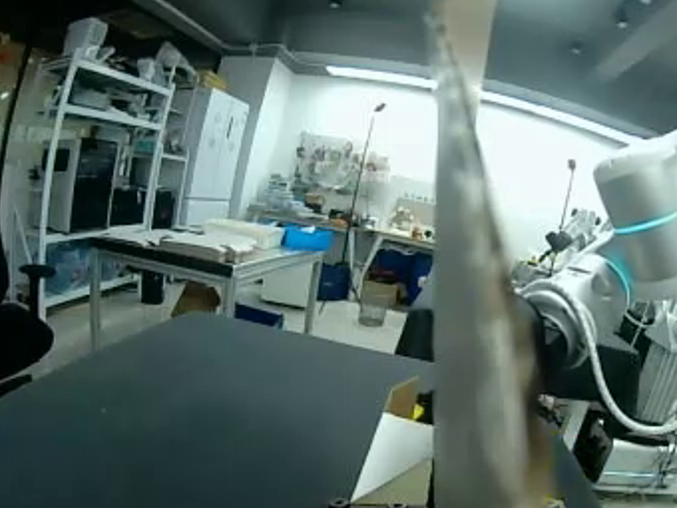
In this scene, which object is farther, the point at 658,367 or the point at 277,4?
the point at 277,4

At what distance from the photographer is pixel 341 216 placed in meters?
4.736

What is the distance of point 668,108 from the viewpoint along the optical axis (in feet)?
11.224

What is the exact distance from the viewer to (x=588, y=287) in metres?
0.403

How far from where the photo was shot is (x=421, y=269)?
162.50 inches

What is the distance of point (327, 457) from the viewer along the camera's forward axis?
40.3cm

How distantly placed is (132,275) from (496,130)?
3939mm

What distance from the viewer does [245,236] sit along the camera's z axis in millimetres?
1807

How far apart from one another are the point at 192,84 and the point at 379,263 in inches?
103.01

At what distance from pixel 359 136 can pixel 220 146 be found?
1638mm

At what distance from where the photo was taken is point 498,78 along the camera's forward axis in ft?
12.917

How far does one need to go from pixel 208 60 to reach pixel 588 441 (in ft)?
16.297

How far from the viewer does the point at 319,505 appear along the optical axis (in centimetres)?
32.4

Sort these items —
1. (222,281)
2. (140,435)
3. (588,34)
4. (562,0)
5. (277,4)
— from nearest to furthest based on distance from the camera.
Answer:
1. (140,435)
2. (222,281)
3. (562,0)
4. (588,34)
5. (277,4)

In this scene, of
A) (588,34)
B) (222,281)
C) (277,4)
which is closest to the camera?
(222,281)

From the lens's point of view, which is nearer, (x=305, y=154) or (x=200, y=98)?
(x=200, y=98)

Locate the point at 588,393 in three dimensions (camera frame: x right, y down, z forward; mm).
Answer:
(737, 410, 1038)

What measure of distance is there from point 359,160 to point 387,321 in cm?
200.1

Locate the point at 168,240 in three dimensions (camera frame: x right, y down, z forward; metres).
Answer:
(-0.650, -0.070, 1.500)

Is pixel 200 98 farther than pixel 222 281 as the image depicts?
Yes

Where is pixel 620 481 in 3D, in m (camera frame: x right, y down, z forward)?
(1.116, 0.920, 1.234)

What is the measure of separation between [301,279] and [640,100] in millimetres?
4066

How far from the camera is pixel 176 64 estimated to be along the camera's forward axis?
316.4cm
